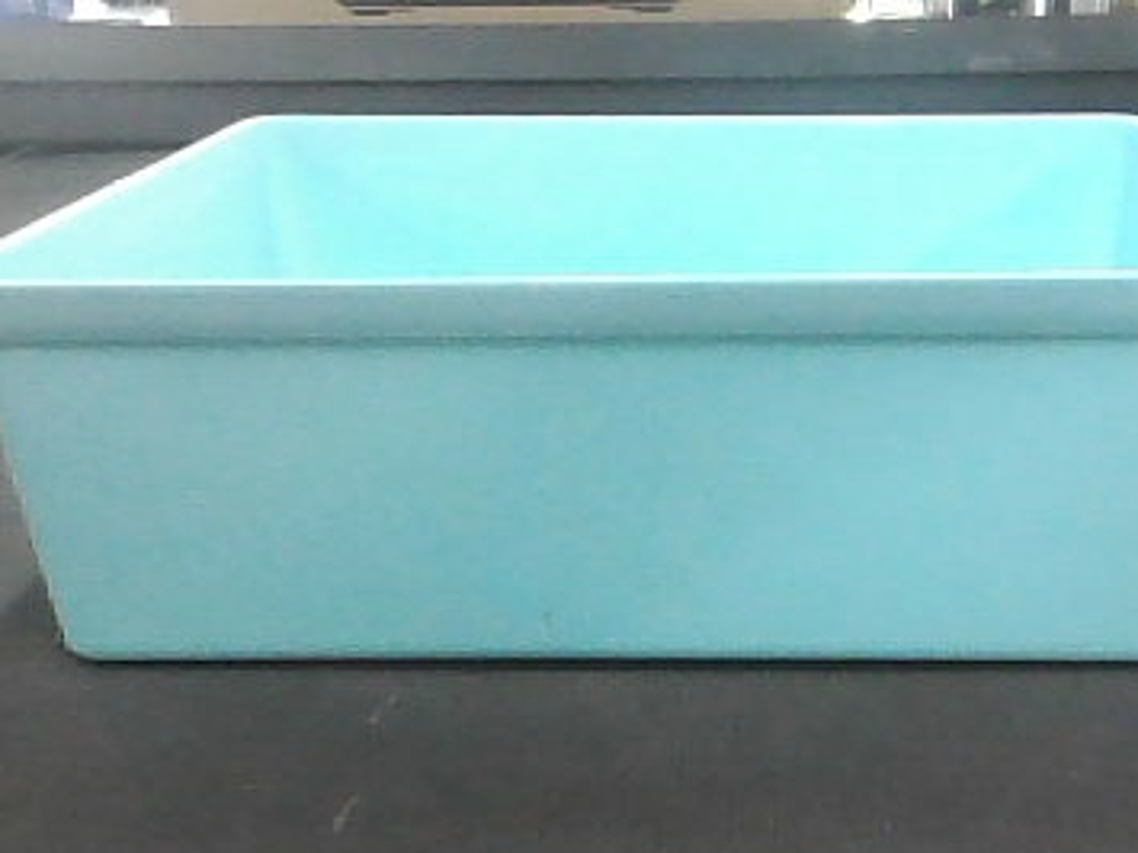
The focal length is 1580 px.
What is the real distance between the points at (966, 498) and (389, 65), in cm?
86.3
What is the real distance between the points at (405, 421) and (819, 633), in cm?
11.2
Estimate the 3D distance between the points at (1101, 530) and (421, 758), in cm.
16.7
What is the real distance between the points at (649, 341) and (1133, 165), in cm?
27.3
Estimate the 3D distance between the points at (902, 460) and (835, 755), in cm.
7.1
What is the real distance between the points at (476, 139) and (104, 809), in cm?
31.1
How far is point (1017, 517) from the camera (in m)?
0.373
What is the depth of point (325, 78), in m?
1.115
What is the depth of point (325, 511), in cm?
37.8
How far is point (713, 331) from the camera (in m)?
0.356
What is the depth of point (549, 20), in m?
1.102
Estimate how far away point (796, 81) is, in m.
1.097
